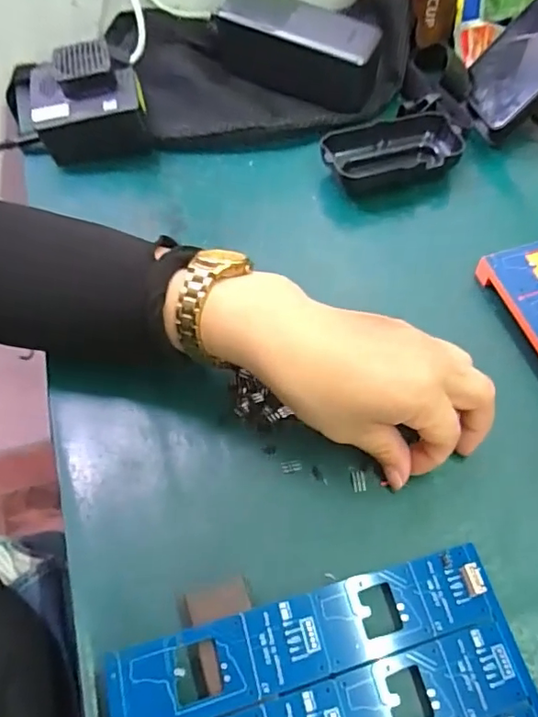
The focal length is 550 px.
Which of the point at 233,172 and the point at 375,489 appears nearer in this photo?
the point at 375,489

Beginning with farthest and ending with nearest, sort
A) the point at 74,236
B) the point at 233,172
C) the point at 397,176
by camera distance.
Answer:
the point at 233,172 → the point at 397,176 → the point at 74,236

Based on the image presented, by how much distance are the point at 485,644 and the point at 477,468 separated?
9.7cm

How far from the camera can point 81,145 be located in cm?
45.1

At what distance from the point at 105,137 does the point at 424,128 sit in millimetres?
249

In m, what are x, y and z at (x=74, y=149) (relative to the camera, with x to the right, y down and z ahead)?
(-0.140, -0.152, 0.451)

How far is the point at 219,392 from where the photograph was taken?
345mm

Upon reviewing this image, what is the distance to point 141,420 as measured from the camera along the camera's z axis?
341 millimetres

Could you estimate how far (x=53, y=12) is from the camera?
0.529 metres

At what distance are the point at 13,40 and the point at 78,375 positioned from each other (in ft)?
1.152

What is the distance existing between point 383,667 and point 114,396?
0.218m

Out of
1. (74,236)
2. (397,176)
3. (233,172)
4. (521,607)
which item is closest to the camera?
(521,607)

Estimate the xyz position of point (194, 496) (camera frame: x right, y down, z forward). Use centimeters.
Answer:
(-4.0, 8.0, 31.3)

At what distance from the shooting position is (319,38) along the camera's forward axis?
18.06 inches

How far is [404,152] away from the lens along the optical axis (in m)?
0.457

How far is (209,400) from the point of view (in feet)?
1.126

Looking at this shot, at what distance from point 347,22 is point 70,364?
0.350 m

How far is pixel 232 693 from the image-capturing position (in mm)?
236

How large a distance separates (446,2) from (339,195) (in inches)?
8.95

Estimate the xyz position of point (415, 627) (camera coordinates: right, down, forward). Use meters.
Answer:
(0.073, 0.135, 0.254)

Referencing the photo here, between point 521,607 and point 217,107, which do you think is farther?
point 217,107

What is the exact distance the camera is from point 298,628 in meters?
0.252
